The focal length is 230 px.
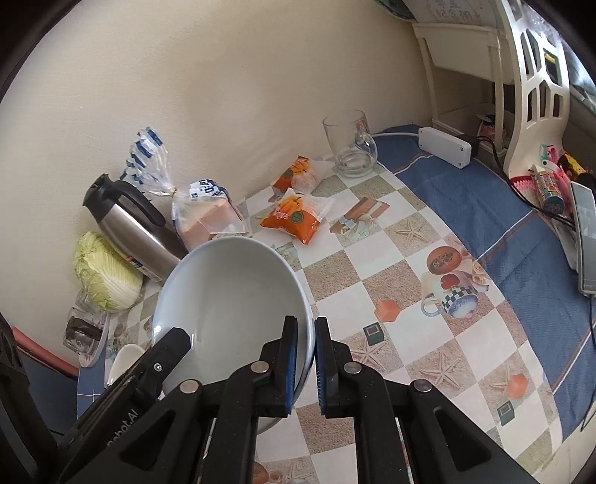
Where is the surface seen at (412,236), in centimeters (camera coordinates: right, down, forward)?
(15.3, -3.6, 29.2)

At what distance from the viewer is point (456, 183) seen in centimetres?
31.0

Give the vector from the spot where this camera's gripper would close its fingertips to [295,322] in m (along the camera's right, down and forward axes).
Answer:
(-0.004, -0.008, -0.022)

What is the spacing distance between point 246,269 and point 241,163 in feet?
1.314

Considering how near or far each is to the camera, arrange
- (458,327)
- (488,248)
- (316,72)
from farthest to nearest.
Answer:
(316,72), (488,248), (458,327)

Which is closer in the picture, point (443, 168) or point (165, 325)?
point (165, 325)

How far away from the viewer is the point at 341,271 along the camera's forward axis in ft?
1.004

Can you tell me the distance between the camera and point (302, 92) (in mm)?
375

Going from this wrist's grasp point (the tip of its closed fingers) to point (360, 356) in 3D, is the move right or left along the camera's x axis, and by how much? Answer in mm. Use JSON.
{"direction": "right", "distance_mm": 65}

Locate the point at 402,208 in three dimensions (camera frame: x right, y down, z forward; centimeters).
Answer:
(15.7, -8.4, 32.5)

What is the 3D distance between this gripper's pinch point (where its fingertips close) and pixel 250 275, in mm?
45

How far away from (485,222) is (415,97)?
390 mm

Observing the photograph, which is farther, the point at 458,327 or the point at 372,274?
the point at 372,274

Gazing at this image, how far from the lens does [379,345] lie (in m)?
0.235

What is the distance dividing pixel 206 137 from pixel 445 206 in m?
0.463

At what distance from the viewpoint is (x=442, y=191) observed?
0.313 metres

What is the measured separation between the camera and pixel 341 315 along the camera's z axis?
273mm

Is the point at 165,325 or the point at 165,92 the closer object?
the point at 165,325

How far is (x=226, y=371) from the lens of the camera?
0.136 m

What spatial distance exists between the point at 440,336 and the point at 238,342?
209mm

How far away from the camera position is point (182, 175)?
429 millimetres

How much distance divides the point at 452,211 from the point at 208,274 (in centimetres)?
33.5

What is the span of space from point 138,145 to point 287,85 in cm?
30.4

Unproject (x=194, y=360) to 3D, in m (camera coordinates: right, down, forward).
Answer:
(-0.075, 0.069, 0.137)

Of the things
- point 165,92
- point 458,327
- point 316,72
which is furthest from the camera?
point 316,72

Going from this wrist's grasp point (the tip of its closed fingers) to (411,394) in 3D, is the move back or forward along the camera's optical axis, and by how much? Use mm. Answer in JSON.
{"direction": "back", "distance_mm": 69}

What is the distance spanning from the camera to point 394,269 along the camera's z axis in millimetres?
278
